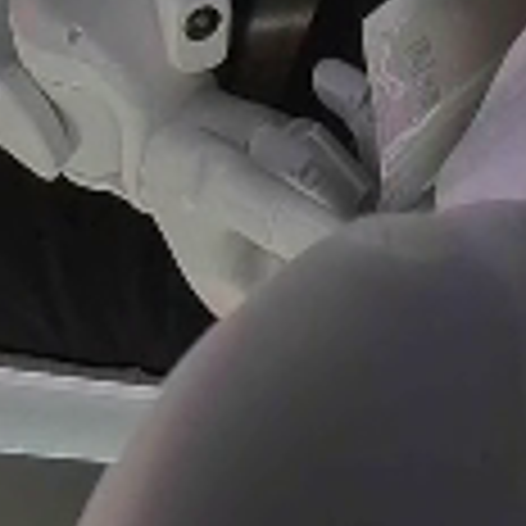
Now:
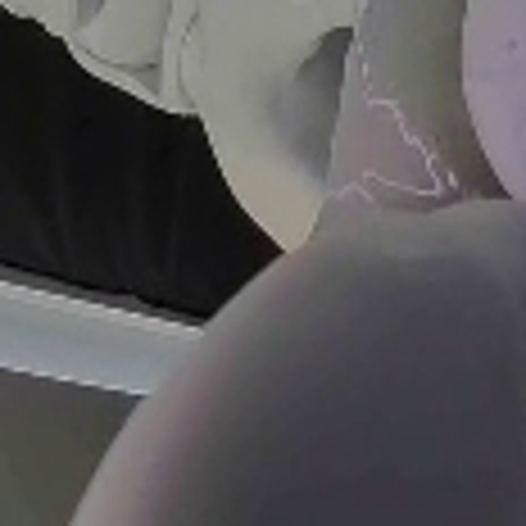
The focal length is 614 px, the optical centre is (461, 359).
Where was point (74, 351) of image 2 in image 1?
[83, 430]
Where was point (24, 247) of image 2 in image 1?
[27, 333]
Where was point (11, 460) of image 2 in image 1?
out of view
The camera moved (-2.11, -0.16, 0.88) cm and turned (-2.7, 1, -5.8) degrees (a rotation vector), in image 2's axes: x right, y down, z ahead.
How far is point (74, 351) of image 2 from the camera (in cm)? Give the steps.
Match in image 1: (83, 430)
Lens distortion: too large to triangulate
Depth ≈ 150.5 cm
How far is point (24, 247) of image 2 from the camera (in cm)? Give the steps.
Match in image 1: (27, 333)
Lens distortion: too large to triangulate
Depth ≈ 142.5 cm
